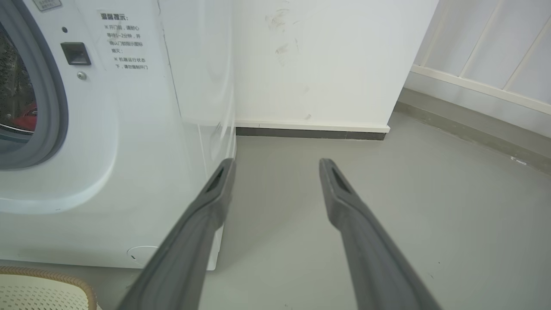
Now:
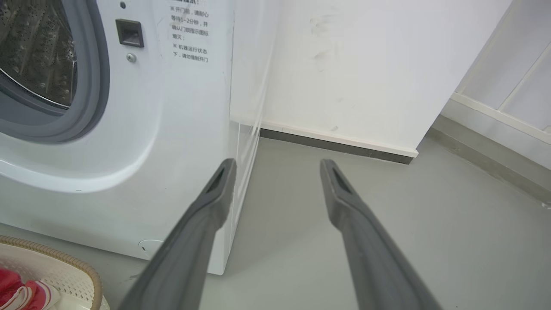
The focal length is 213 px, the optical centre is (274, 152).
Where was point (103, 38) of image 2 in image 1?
[53, 61]
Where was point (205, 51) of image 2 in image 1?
[143, 60]
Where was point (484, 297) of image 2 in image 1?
[464, 250]
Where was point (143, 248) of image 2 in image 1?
[132, 256]
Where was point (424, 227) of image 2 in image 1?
[402, 196]
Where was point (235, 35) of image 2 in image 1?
[169, 42]
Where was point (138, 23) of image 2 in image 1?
[82, 44]
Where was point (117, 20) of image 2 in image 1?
[62, 44]
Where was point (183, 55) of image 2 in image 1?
[125, 66]
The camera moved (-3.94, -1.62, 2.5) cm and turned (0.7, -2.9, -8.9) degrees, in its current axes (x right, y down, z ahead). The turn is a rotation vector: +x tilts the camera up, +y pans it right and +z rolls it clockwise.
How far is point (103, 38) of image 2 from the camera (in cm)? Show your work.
Same point in image 1: (53, 61)
Lens distortion: too large to triangulate
Estimated depth ≈ 20.0 cm
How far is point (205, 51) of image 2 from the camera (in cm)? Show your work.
Same point in image 1: (143, 60)
Lens distortion: small
Without the rotation = (143, 60) rotated by (-0.7, 2.9, 8.9) degrees = (173, 48)
Parallax in x = 173 - 205 = -32 px
Pixels from centre = 173 - 274 = -101 px
Depth = (focal length · move right - pixels from centre · move ahead) / parallax = (213 · (-3.94) - (-101) · 2.5) / (-32) = (-839.22 - (-252.5)) / (-32) = -586.72 / (-32) = 18.3 cm
